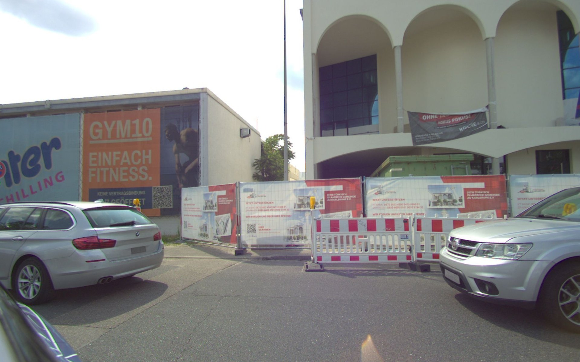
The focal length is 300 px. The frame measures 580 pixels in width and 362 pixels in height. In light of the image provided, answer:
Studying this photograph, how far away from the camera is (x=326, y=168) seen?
2651 centimetres

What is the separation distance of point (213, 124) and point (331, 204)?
36.3ft

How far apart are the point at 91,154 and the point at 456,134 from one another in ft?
64.8

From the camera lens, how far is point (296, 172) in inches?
2518

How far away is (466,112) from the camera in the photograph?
47.5 feet

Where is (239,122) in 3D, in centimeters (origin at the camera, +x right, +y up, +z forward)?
(-335, 401, 2167)

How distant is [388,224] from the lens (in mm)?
6499

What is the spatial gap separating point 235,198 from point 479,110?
12701mm

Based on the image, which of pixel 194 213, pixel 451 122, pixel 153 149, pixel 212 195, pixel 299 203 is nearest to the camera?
pixel 299 203

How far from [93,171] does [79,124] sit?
294 centimetres

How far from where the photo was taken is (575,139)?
45.0ft

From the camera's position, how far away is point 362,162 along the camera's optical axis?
74.4 feet

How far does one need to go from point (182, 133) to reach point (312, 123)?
722cm

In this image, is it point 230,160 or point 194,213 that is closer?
point 194,213

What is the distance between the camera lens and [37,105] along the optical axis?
59.2 feet

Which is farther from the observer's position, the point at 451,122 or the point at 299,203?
the point at 451,122

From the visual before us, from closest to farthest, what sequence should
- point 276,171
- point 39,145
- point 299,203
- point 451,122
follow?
point 299,203 < point 451,122 < point 39,145 < point 276,171

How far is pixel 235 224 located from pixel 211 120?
385 inches

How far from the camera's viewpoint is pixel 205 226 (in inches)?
381

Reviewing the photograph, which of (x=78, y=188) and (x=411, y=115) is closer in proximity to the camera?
(x=411, y=115)

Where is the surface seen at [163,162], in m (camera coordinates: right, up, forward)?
(-6.84, 0.95, 16.85)

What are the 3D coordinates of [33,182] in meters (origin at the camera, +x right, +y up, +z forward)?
(-15.16, -0.16, 18.11)

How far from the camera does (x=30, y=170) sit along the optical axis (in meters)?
18.2
